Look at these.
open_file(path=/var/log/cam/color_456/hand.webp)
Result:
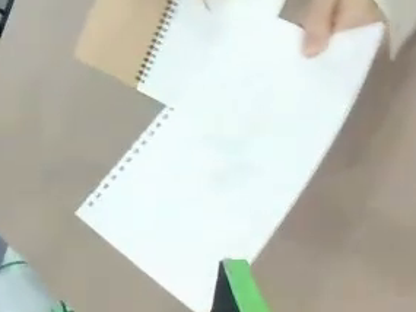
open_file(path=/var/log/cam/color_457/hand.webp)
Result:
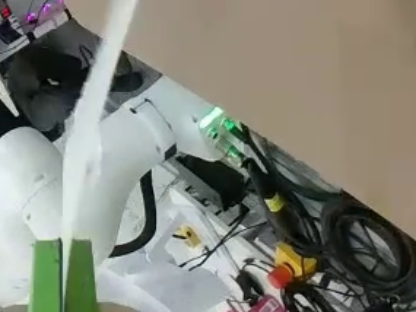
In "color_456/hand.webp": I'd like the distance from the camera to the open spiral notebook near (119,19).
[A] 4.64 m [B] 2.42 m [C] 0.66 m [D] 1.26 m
C
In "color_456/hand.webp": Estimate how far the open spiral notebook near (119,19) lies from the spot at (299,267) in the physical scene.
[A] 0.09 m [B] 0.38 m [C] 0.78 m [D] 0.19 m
B
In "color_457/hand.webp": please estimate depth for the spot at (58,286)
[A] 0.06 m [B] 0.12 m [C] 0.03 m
B
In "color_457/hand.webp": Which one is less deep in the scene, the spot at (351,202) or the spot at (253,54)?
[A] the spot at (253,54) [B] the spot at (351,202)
A
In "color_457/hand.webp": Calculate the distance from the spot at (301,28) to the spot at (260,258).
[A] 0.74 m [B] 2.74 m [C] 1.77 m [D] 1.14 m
A
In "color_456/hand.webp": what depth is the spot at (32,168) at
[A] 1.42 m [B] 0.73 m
B
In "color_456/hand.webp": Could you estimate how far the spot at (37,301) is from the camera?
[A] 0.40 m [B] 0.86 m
B
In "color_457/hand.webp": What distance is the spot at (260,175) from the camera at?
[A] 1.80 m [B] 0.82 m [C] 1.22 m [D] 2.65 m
B
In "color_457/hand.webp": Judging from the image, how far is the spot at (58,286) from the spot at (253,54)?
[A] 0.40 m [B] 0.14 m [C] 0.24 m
A
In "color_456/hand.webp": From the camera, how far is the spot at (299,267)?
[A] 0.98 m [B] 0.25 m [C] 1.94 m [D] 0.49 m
D
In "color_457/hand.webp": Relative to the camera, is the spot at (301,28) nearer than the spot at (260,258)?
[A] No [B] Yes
B
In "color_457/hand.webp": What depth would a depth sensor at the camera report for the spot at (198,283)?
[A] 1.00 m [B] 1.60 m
A
